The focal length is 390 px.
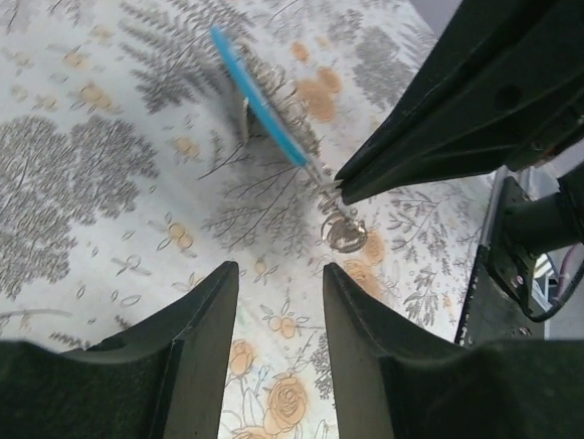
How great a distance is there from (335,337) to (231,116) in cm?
21.5

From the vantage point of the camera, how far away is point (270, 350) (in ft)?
0.764

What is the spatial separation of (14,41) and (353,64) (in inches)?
12.30

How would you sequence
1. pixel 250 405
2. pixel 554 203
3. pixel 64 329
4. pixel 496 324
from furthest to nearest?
pixel 554 203
pixel 496 324
pixel 250 405
pixel 64 329

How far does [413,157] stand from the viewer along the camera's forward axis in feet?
0.535

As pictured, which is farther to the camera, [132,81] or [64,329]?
[132,81]

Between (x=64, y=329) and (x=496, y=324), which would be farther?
(x=496, y=324)

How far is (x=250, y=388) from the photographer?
217 millimetres

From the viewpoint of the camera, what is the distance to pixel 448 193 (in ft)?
1.442

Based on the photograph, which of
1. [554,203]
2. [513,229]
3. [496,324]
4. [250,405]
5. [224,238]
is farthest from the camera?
[513,229]

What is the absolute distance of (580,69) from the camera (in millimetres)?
117

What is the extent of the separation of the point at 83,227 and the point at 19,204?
30mm

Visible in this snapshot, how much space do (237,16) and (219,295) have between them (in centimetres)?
30.4

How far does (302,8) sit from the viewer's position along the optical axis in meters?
0.407

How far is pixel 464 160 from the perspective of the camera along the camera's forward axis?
188 millimetres

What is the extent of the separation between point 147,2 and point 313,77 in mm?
155

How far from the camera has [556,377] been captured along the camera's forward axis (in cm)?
3.3

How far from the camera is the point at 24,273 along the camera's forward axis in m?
0.174

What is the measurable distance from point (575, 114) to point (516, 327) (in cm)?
32.4

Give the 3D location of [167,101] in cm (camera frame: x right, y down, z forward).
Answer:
(-8.3, -7.9, 25.8)

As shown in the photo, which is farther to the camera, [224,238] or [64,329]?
[224,238]

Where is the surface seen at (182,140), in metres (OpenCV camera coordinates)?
(-0.071, -0.051, 0.253)

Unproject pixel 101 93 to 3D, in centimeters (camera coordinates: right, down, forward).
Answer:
(-11.4, -7.6, 23.1)
